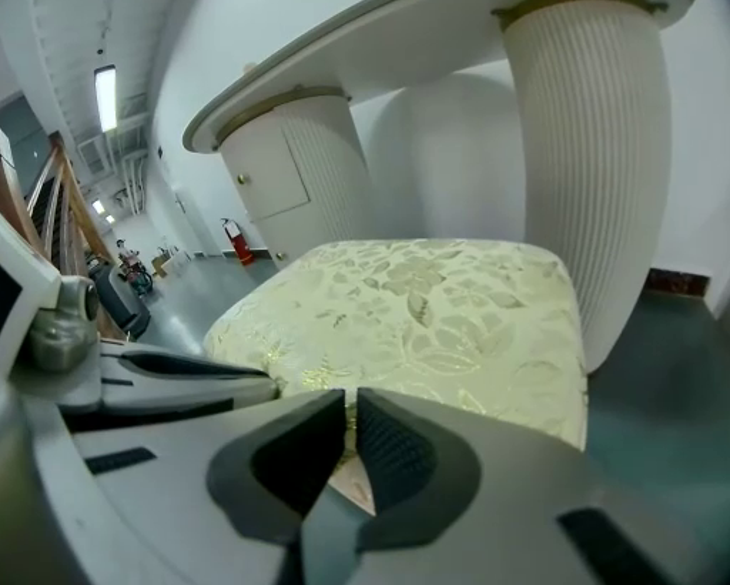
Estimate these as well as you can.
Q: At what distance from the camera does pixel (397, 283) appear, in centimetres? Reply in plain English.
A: The camera is separated from pixel (397, 283) by 18.9 centimetres.
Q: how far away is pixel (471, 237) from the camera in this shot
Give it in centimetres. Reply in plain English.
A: Along the camera's viewing axis, pixel (471, 237) is 80.3 centimetres out.
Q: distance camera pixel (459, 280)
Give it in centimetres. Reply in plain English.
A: The estimated depth of pixel (459, 280) from the camera is 16.9 centimetres.
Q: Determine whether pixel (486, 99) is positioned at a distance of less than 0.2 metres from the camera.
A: no
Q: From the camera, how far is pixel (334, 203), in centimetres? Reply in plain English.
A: The depth of pixel (334, 203) is 49.6 centimetres.
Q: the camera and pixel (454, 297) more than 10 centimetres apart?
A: yes
